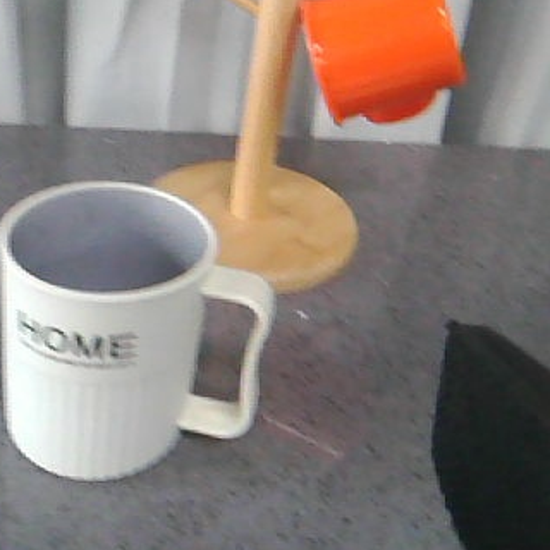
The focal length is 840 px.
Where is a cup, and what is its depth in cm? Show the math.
Location: (109, 272)
Endpoints: (130, 185), (145, 466)
Apparent size = √((145 − 130)² + (466 − 185)²) = 281 px
True size ≈ 11.6 cm
Depth = focal length × true size / apparent size = 840 × 11.6 / 281 = 34.7 cm
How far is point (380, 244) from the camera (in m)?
0.508
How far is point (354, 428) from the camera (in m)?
0.381
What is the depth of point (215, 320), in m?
0.437
